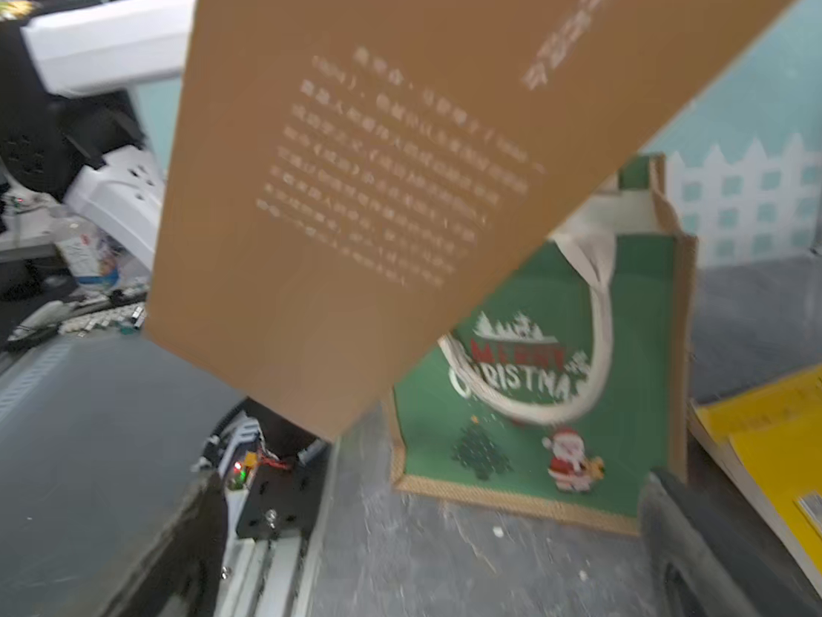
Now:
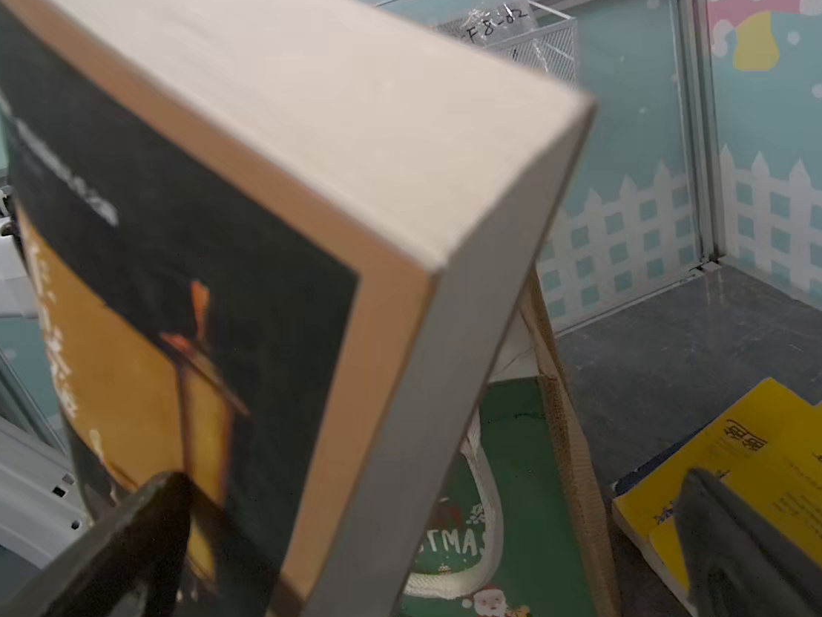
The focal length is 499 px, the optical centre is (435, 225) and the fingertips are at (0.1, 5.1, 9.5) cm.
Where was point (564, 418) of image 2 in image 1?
[690, 284]
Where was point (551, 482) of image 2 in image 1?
[660, 339]
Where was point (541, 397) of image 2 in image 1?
[675, 255]
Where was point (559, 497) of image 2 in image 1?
[663, 355]
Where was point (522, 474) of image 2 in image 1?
[636, 334]
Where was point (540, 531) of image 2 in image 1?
[635, 387]
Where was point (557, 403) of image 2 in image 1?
[689, 264]
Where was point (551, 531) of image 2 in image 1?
[646, 389]
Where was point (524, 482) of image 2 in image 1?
[636, 341]
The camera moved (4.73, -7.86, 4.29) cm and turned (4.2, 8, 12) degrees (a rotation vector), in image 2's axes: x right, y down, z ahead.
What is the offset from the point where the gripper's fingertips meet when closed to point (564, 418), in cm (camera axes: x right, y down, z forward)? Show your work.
Match in image 1: (690, 284)
Lens distortion: small
With the camera's turn undone = (690, 284) rotated by (-4.2, -8, -12) degrees = (619, 272)
Shift in y = 272 - 418 = -146 px
Pixels from centre = 272 - 225 = 47 px
Depth = (focal length · move down - pixels from centre · move ahead) / shift = (499 · (-7.86) - 47 · 4.29) / (-146) = (-3922.14 - 201.63) / (-146) = -4123.77 / (-146) = 28.2 cm
Right of the camera ≈ 7.3 cm
Down from the camera ≈ 10.2 cm
Offset = (right, down, depth) - fingertips = (7.3, 10.2, 28.2) - (0.1, 5.1, 9.5) = (7.2, 5.1, 18.7) cm
Would closing now pinch that exact spot? no
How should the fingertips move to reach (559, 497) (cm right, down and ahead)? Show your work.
Match in image 1: (663, 355)
Lens distortion: small
With the camera's turn undone = (663, 355) rotated by (-4.2, -8, -12) degrees = (611, 345)
Shift in y = 345 - 497 = -152 px
Pixels from centre = 345 - 225 = 120 px
Depth = (focal length · move down - pixels from centre · move ahead) / shift = (499 · (-7.86) - 120 · 4.29) / (-152) = (-3922.14 - 514.8) / (-152) = -4436.94 / (-152) = 29.2 cm
Right of the camera ≈ 7.3 cm
Down from the camera ≈ 14.8 cm
Offset = (right, down, depth) - fingertips = (7.3, 14.8, 29.2) - (0.1, 5.1, 9.5) = (7.2, 9.7, 19.7) cm
Would closing now pinch that exact spot? no
